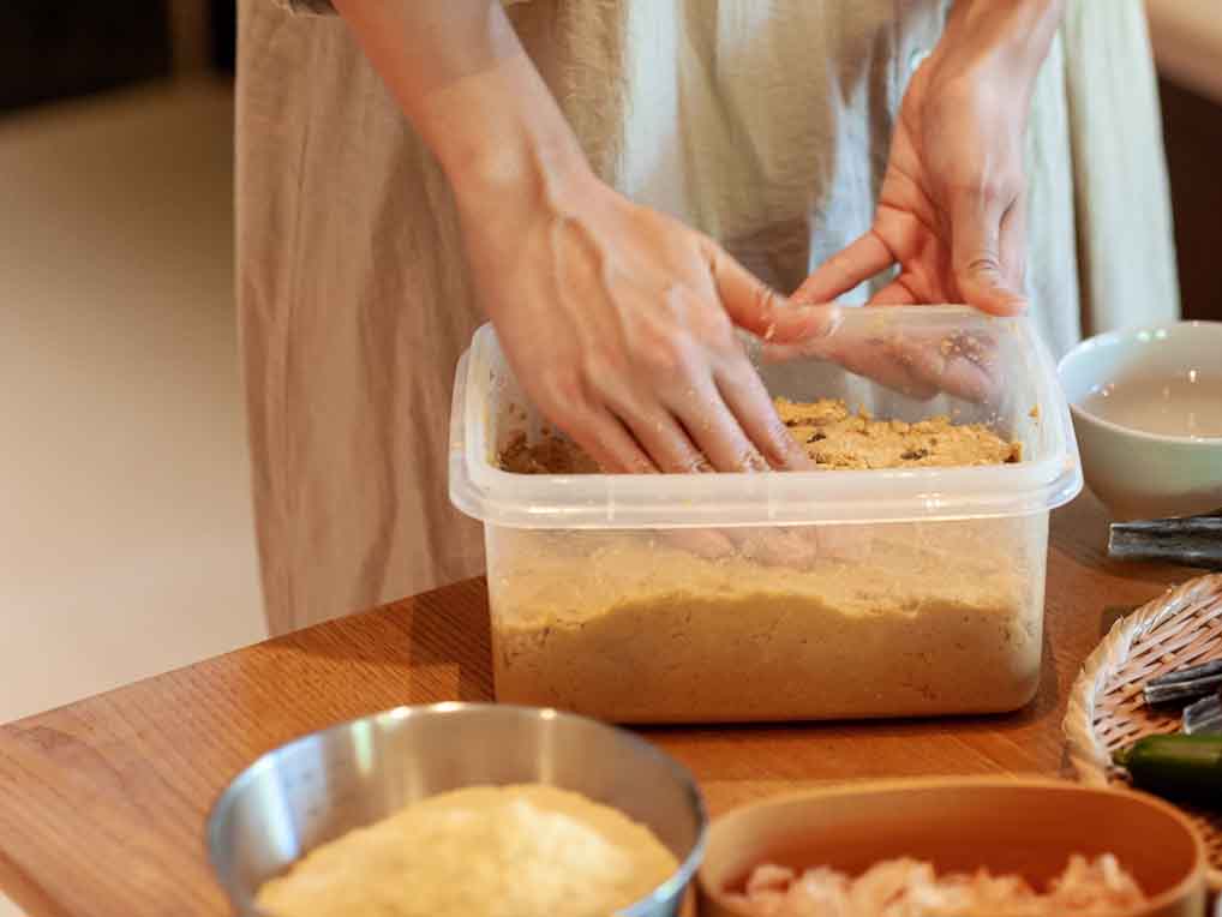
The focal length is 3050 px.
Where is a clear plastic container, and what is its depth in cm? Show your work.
Location: (791, 550)
Opposite edges: (489, 593), (1077, 491)
Span in pixels = √((1077 − 489)² + (593 − 491)²) = 597 px
Physical span ≈ 22.2 cm
Distance from the camera = focal length × physical span / span in pixels = 3050 × 22.2 / 597 = 113.4 cm
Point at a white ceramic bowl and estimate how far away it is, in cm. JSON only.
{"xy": [1187, 459], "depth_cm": 125.2}
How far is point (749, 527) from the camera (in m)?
1.12
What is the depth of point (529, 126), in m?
1.21
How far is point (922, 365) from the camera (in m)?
1.25
